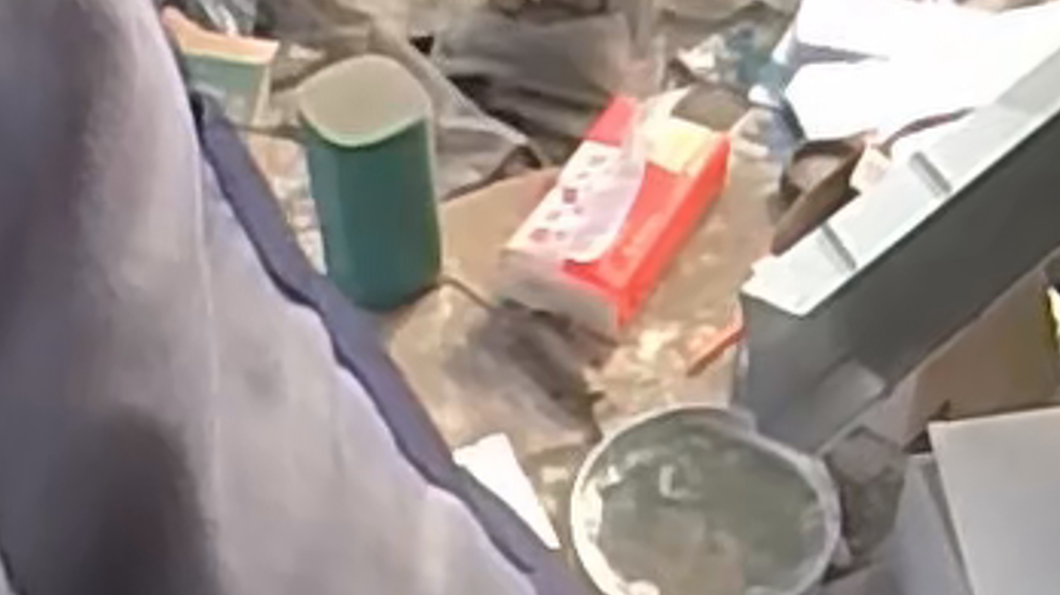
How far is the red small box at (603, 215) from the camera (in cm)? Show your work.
Edge pixels: (679, 95), (528, 306)
Actual size ~ 18.1 cm
Size in the image = sqrt((679 - 528)**2 + (306 - 95)**2) = 259 px
Focal length ~ 1810 px
Depth = focal length * actual size / size in the image = 1810 * 18.1 / 259 = 126.5 cm
